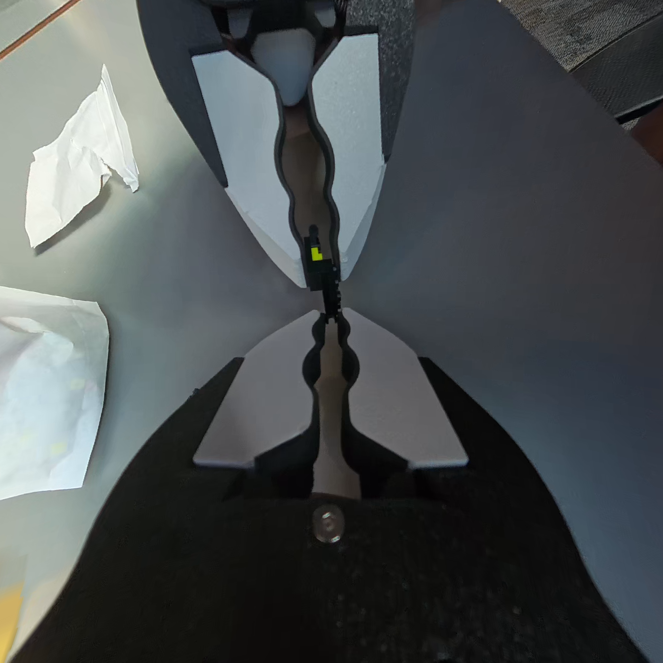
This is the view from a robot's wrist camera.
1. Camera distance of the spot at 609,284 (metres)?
0.135 m
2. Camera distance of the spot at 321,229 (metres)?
0.188 m
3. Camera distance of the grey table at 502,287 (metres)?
0.148 m
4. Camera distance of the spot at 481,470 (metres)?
0.062 m
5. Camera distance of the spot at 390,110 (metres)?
0.111 m
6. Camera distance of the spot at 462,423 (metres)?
0.072 m
